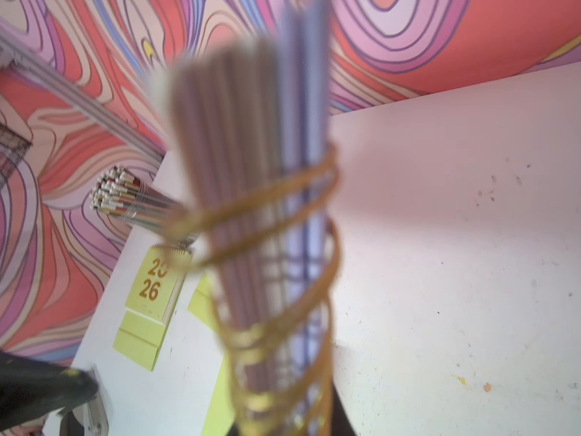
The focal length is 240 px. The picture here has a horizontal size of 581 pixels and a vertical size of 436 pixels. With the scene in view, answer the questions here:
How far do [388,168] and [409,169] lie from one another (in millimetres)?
32

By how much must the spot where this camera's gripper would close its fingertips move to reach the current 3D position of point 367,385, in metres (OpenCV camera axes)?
(0.089, 0.133, 0.191)

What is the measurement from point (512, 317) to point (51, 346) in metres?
0.920

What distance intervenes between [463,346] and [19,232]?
2.848ft

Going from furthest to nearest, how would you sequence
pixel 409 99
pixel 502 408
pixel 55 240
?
pixel 55 240 → pixel 409 99 → pixel 502 408

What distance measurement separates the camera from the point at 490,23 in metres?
0.323

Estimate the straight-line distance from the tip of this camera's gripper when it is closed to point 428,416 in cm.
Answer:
25.3

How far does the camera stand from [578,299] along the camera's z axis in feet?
0.757

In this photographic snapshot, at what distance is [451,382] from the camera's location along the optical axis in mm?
252

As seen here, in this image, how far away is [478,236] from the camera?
11.45 inches

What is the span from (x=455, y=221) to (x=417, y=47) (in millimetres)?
255

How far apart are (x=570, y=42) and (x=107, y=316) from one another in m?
0.962

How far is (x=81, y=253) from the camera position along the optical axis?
2.174 ft

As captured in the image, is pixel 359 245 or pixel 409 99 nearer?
pixel 359 245

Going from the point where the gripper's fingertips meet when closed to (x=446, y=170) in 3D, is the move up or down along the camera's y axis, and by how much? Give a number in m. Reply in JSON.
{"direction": "up", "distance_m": 0.114}

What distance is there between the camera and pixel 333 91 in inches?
18.44

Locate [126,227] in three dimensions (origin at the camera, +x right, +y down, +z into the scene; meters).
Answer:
(-0.504, 0.026, 0.758)

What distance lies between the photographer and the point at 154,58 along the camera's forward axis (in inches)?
20.16

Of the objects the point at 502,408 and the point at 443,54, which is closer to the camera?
the point at 502,408

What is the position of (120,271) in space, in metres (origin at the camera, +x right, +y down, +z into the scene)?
(-0.444, 0.131, 0.645)

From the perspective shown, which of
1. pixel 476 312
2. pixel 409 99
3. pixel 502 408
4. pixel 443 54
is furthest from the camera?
pixel 409 99

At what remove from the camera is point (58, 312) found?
62.4 cm

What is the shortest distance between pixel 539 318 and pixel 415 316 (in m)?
0.112

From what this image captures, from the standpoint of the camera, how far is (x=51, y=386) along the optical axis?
131 mm

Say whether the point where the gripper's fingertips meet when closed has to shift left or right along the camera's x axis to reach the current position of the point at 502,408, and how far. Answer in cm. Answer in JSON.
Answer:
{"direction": "right", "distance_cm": 19.9}

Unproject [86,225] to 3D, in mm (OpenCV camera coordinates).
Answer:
(-556, 19, 672)

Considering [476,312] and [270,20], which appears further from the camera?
[270,20]
